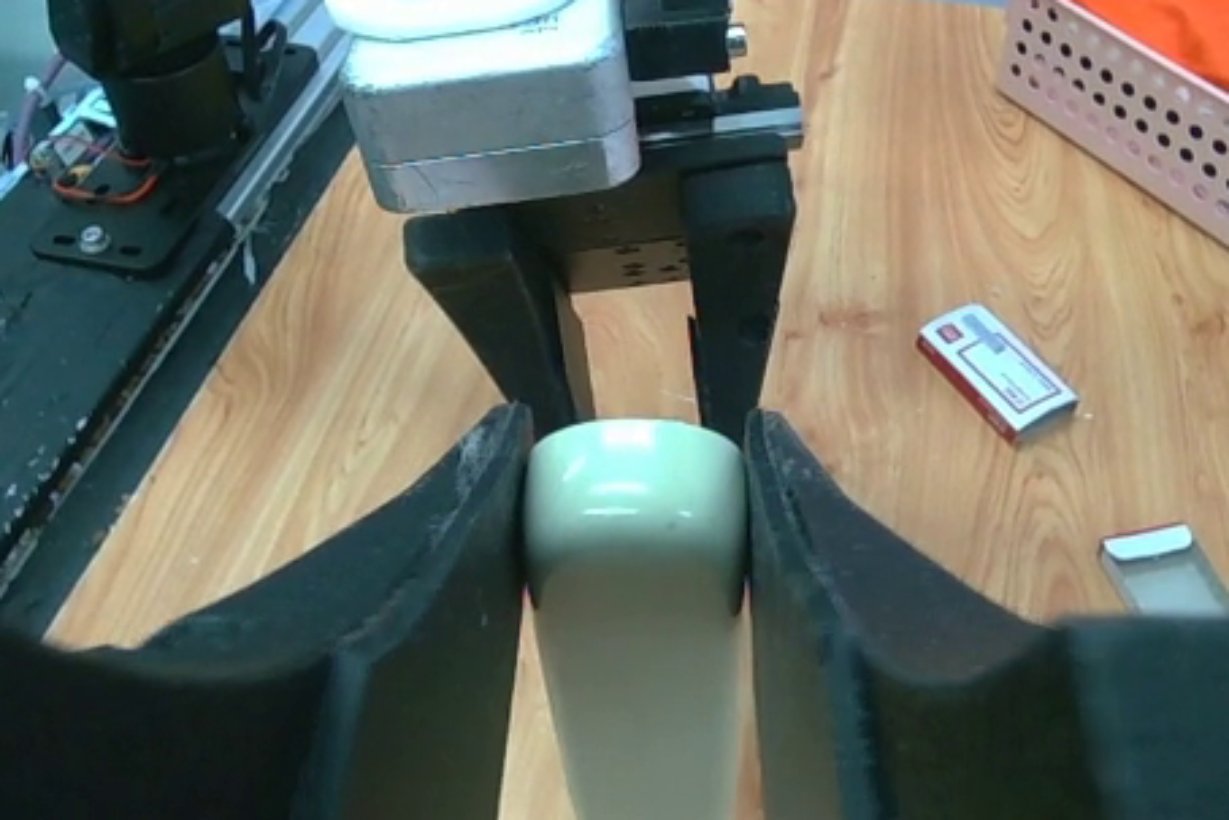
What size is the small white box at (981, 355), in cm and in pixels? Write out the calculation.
Real span ≈ 6.8 cm
Edge pixels: (943, 317), (1046, 421)
Span in pixels = √((1046 − 943)² + (421 − 317)²) = 146 px
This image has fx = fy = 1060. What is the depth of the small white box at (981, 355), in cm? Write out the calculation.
Depth = focal length × real span / span in pixels = 1060 × 6.8 / 146 = 49.4 cm
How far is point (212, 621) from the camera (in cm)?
7.5
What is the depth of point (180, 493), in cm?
42.8
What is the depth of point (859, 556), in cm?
9.1
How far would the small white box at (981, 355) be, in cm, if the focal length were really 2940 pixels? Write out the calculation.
Depth = focal length × real span / span in pixels = 2940 × 6.8 / 146 = 136.9 cm
